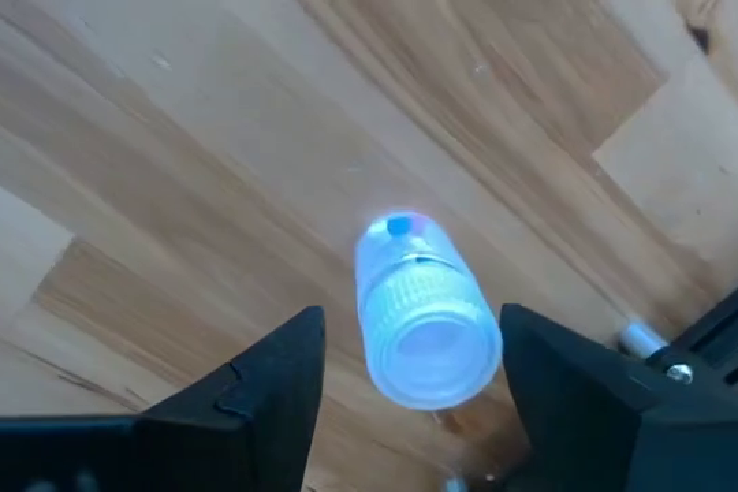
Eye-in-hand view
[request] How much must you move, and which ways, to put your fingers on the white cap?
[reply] right by 1mm; down by 1mm; back by 7mm
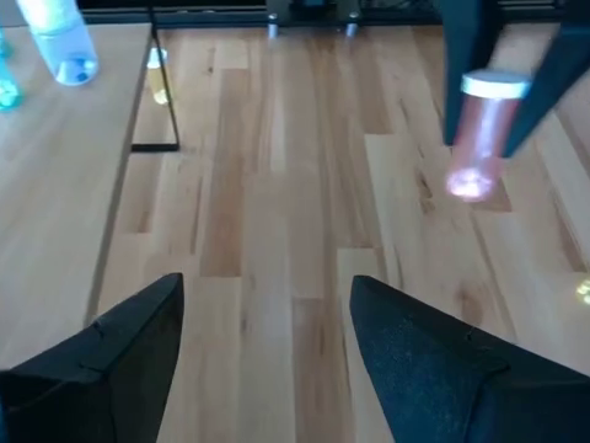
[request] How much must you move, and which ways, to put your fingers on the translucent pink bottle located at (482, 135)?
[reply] right by 104mm; up by 31mm; forward by 92mm
